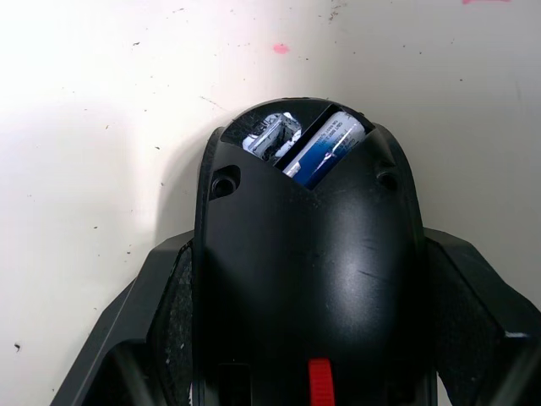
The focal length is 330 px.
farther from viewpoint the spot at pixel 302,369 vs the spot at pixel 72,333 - The spot at pixel 72,333.
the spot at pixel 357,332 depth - 73 millimetres.
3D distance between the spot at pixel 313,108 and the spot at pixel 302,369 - 67 millimetres.
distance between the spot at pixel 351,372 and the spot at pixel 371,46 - 118 millimetres.
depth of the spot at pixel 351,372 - 71 millimetres.
